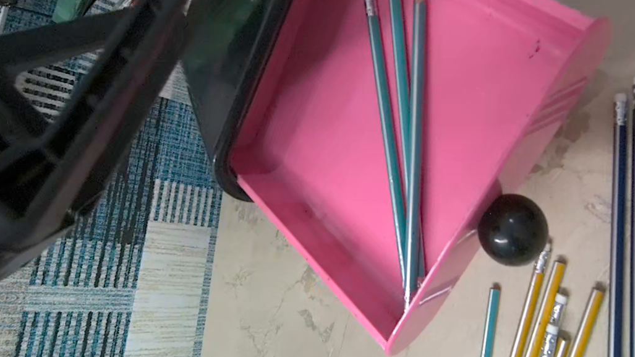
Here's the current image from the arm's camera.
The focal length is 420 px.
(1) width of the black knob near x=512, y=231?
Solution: approximately 29 millimeters
